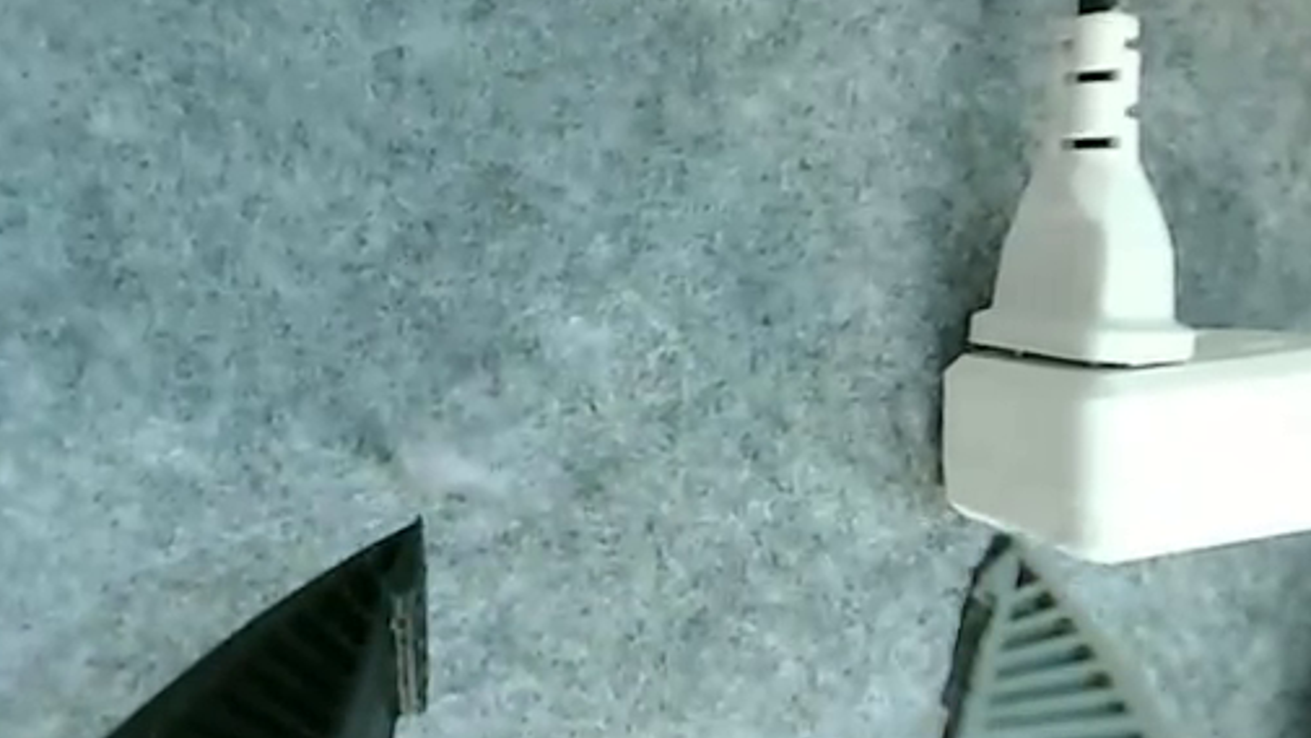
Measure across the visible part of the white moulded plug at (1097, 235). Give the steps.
True span ≈ 3.8 cm
Opposite edges: (1077, 358), (1134, 17)
Span in the image = √((1134 - 1077)² + (358 - 17)²) = 346 px
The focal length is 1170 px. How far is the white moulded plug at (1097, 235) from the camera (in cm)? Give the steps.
Depth = focal length × true span / span in the image = 1170 × 3.8 / 346 = 12.8 cm
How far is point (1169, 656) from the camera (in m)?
0.164
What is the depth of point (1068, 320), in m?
0.130
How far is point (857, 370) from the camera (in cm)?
14.8
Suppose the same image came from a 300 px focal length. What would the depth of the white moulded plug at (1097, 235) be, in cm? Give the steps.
Depth = focal length × true span / span in the image = 300 × 3.8 / 346 = 3.3 cm
